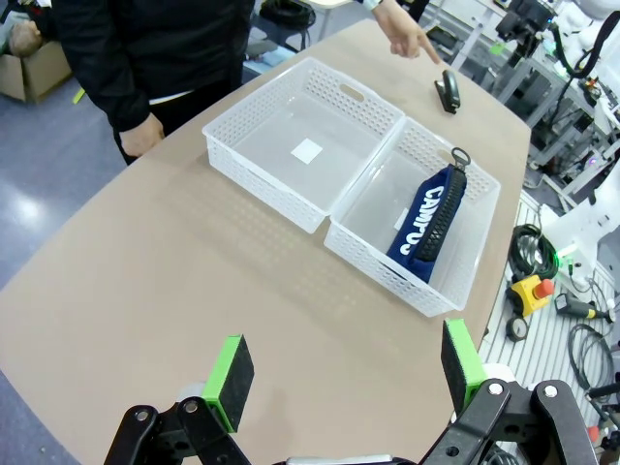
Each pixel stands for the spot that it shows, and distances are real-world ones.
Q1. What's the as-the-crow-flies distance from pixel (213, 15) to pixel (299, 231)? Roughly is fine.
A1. 40 centimeters.

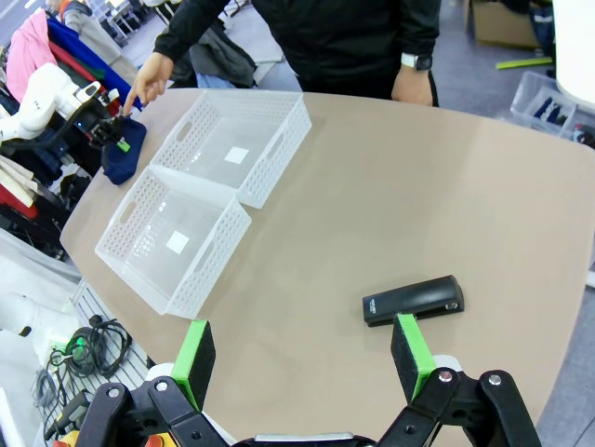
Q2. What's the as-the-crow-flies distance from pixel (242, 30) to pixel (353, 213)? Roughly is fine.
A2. 354 centimeters.

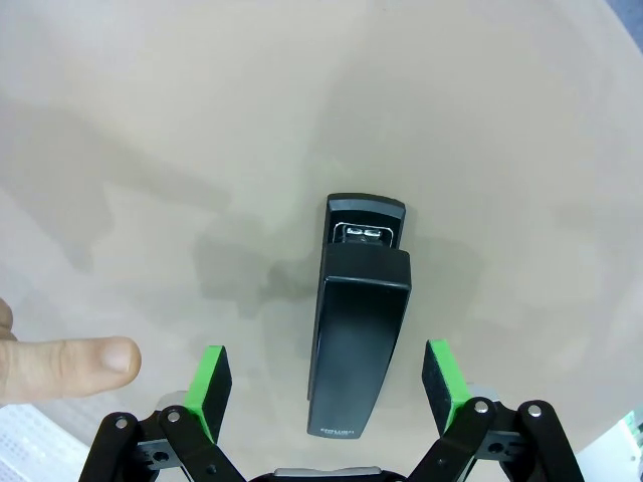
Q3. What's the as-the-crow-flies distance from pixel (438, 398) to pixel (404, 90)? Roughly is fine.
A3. 11 centimeters.

